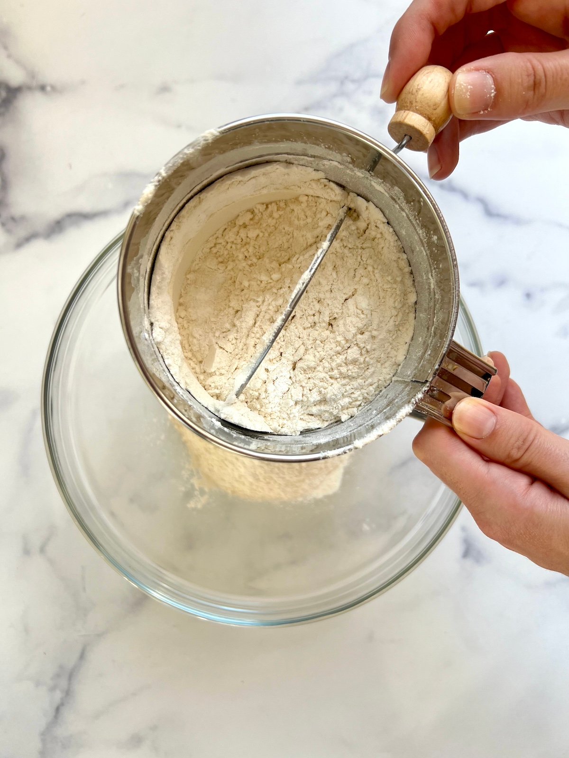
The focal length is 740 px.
Input: The glass mixing bowl seen at (203, 517): how wide, in centimeters? Round it.
Output: 20
Input: Width of the wooden knob on sifter seen at (423, 108) please. In centimeters, please. Round it.
Output: 2
Input: Depth estimate for the glass mixing bowl seen at (203, 517), please. In centimeters, please. Round it.
Output: 36
Input: Can I get the width of the glass bowl rim seen at (156, 588), in centimeters? Round it.
Output: 21
